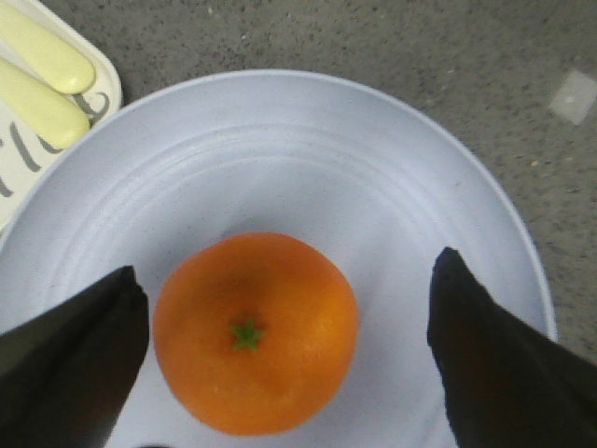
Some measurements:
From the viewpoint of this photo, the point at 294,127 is 217 mm away.
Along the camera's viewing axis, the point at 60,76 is 230 mm out.
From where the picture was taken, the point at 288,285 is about 151 mm away.
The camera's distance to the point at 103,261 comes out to 204 mm.
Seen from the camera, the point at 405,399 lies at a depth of 196 mm.
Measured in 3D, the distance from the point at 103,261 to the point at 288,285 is 99 mm.
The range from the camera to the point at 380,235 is 214 mm.
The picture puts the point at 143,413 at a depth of 193 mm.
